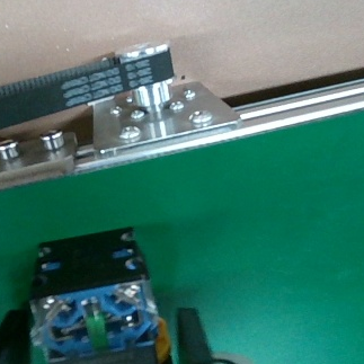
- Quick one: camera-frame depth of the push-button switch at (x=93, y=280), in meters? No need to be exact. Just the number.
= 0.13
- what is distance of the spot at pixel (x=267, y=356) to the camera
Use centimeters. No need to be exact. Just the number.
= 18
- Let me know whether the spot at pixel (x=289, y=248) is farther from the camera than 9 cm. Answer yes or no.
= yes
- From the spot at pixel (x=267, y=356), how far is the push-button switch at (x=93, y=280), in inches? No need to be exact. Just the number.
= 4
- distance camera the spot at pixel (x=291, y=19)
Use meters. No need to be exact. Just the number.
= 0.20
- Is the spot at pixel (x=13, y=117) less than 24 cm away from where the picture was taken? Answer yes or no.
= yes
